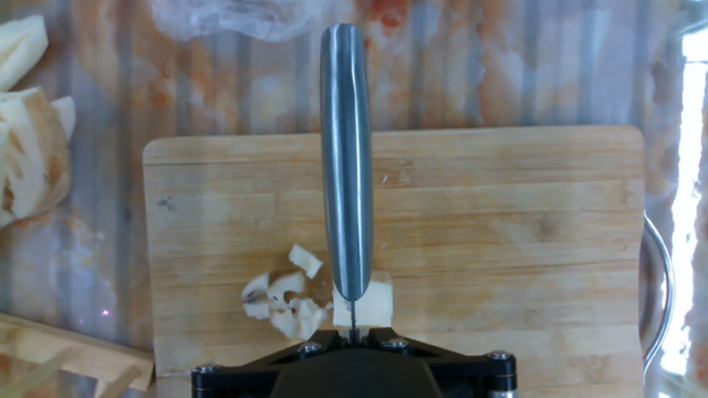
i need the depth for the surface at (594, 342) It's about 13.7 inches away.
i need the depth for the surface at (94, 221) It's about 13.6 inches away.
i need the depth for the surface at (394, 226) It's about 13.3 inches away.
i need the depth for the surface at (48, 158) It's about 12.3 inches away.
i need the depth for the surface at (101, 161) It's about 13.5 inches away.
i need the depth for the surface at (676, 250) It's about 14.4 inches away.
